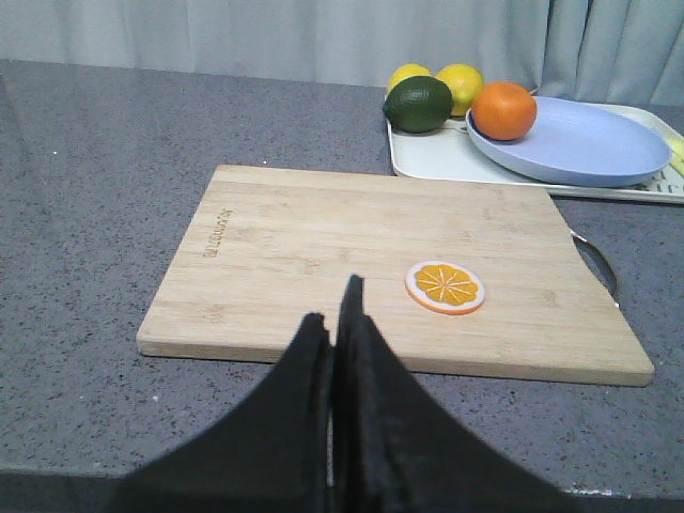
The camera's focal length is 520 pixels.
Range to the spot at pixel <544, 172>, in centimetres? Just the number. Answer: 54
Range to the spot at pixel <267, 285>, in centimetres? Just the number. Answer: 38
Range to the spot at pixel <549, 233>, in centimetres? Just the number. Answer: 46
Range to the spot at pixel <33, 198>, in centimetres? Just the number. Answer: 48
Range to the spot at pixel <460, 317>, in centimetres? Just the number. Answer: 36
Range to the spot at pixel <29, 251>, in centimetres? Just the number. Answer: 42
